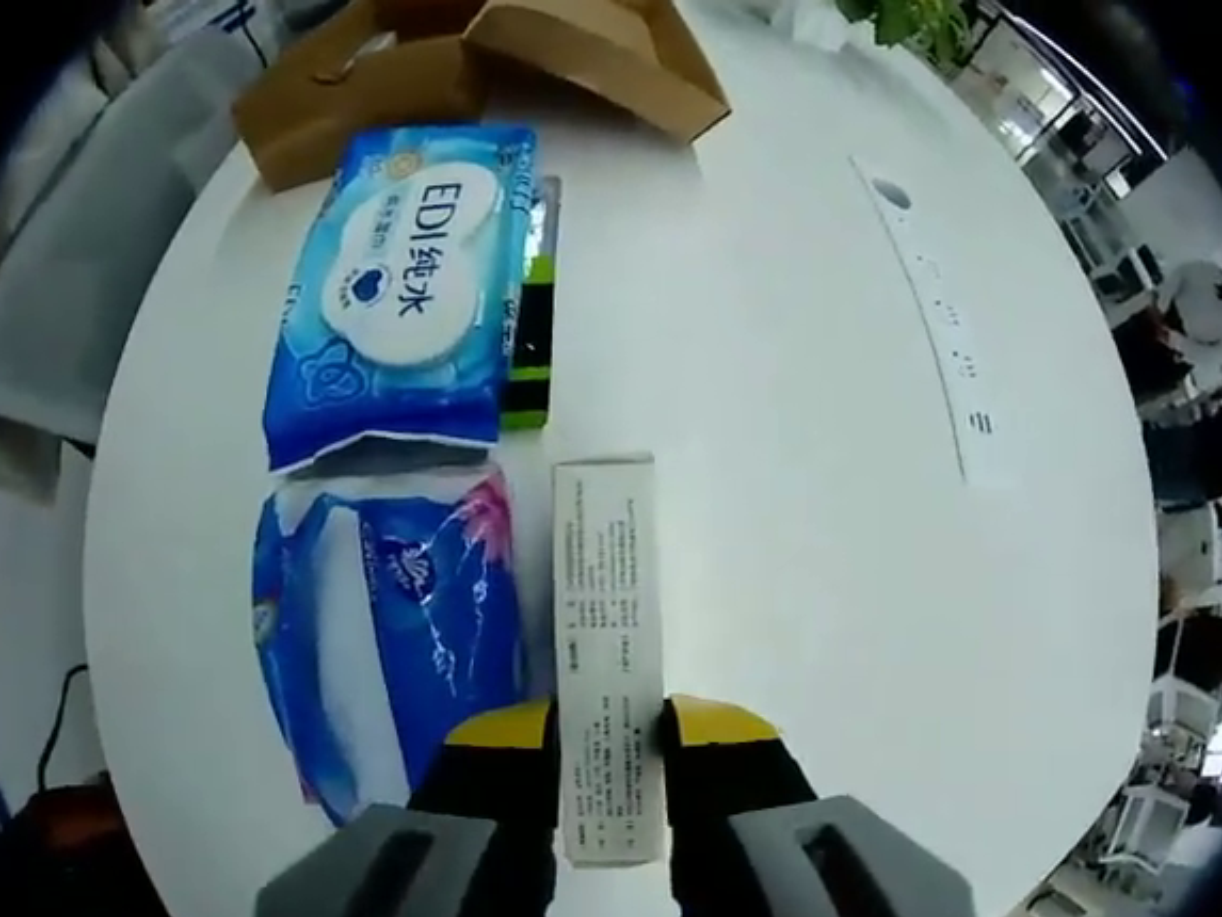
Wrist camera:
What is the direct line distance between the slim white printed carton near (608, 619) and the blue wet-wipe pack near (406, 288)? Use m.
0.145
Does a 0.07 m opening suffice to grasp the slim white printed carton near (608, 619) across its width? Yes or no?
Yes.
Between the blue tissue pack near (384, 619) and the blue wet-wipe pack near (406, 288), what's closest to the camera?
blue tissue pack
